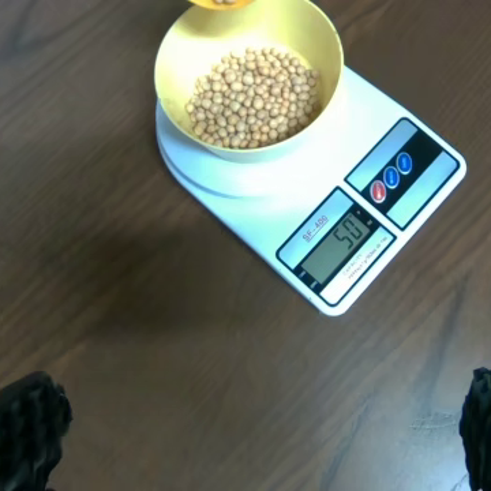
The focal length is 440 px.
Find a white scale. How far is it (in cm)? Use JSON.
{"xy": [326, 206], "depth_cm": 31.3}
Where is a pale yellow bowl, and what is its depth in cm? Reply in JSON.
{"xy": [287, 25], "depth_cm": 30.6}
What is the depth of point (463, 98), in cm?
34.8
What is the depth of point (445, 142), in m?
0.321
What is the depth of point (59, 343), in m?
0.328
